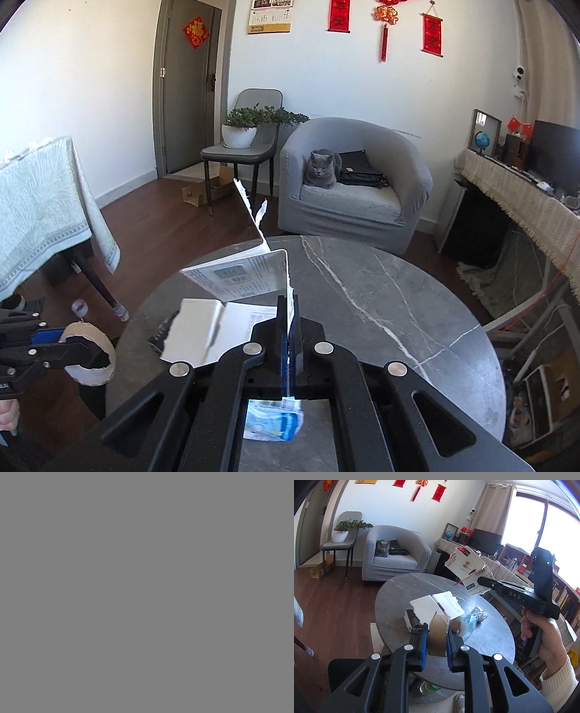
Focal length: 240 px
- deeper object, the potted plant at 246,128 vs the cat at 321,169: potted plant
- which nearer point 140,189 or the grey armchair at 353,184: grey armchair at 353,184
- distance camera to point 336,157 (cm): 114
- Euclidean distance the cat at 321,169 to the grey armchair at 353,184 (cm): 26
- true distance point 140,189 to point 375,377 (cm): 233
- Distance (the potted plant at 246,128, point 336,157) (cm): 56
